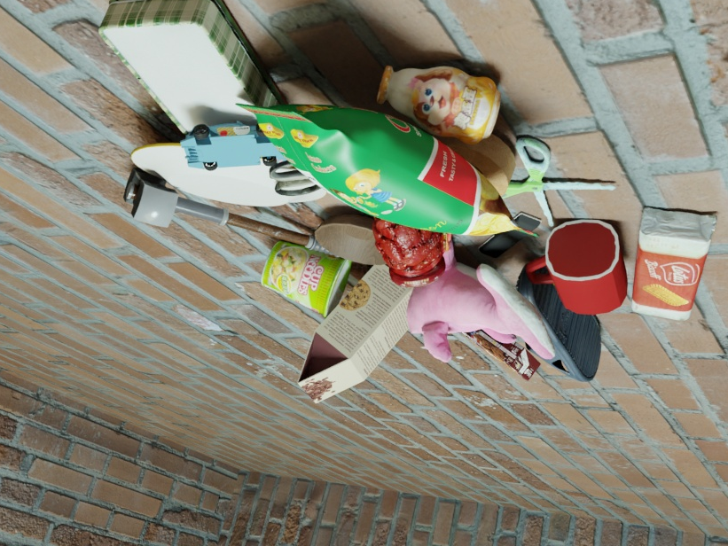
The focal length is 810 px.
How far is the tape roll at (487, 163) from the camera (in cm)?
84.8
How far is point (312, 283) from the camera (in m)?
1.13
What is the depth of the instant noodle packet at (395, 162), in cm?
75.8
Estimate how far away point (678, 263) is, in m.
0.94
